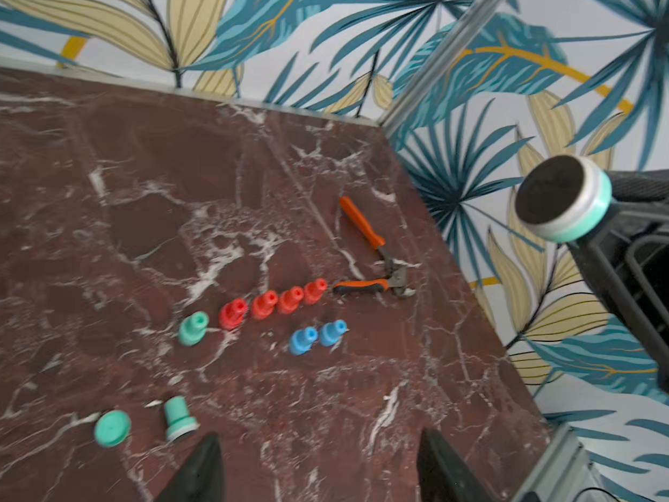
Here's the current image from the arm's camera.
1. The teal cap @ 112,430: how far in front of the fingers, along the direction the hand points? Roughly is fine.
15 cm
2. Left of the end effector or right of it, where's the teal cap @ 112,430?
left
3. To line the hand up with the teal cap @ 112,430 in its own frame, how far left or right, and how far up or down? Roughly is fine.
left: 18 cm; down: 20 cm
